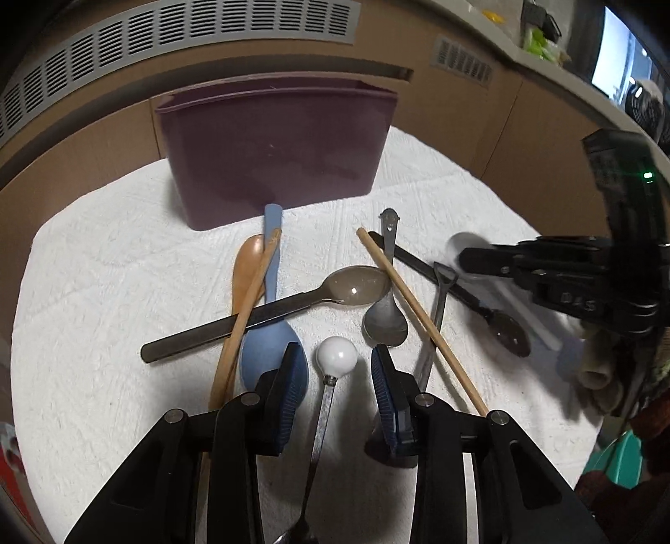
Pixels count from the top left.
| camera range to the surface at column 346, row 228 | 21 cm. |
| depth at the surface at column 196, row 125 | 12 cm. |
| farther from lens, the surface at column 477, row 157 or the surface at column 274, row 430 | The surface at column 477, row 157. |
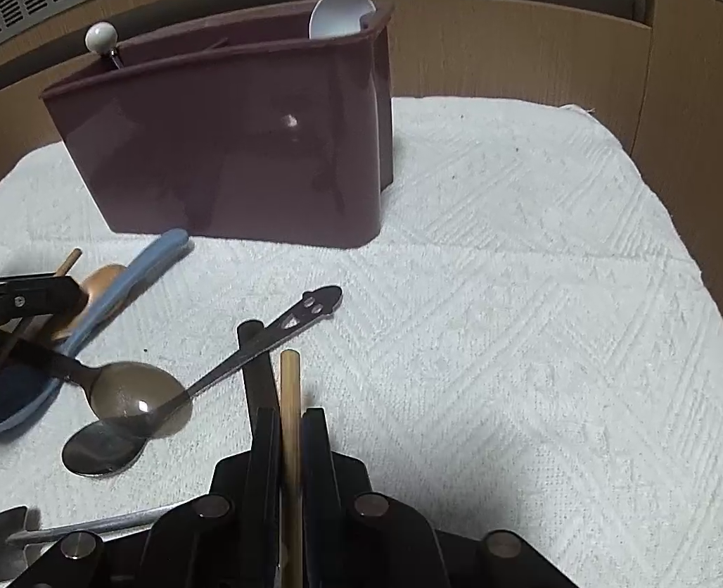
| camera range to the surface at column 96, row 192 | 22 cm. |
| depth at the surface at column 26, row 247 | 25 cm. |
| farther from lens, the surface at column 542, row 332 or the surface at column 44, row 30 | The surface at column 44, row 30. |
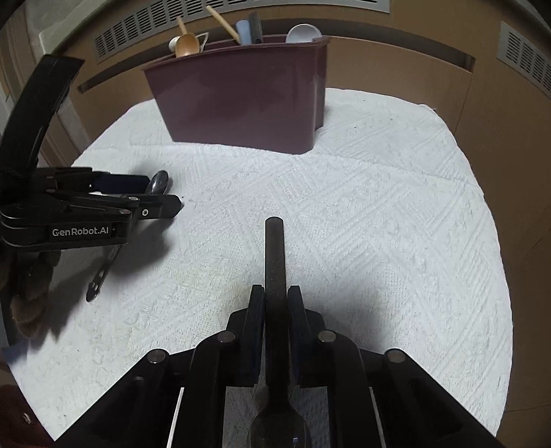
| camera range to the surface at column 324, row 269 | 14 cm. |
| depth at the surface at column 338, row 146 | 21 cm. |
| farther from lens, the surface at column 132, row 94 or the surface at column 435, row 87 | The surface at column 132, row 94. |
